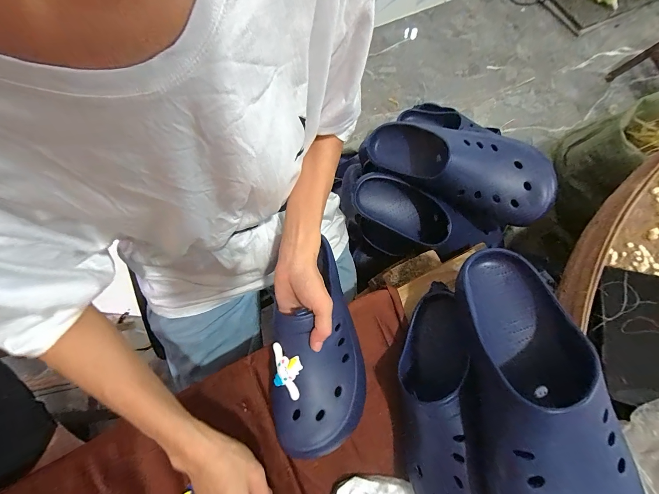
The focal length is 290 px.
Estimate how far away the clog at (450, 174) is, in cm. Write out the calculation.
Endpoints: (382, 124), (546, 213)
True size ~ 31.0 cm
Apparent size = sqrt((546 - 382)**2 + (213 - 124)**2) = 187 px
Depth = focal length * true size / apparent size = 290 * 31.0 / 187 = 48.1 cm
